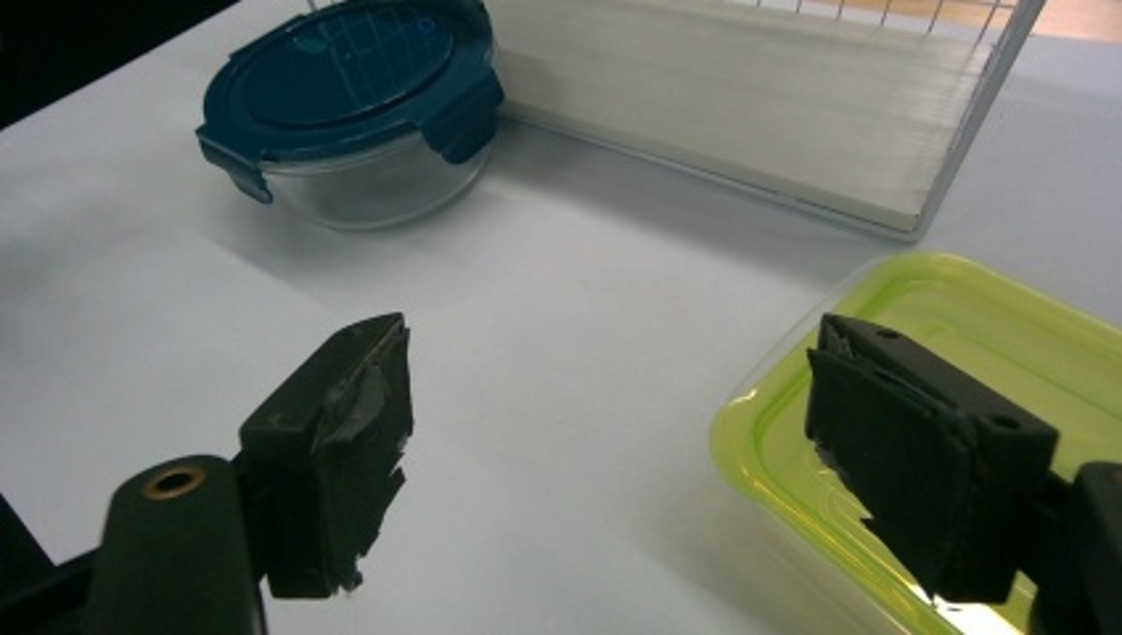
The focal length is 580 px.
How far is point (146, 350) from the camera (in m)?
0.276
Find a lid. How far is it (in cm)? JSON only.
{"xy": [371, 72], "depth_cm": 27.3}
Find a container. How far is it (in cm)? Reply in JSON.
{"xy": [1038, 350], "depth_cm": 19.1}
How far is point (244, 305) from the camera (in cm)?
28.6
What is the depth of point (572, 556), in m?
0.194
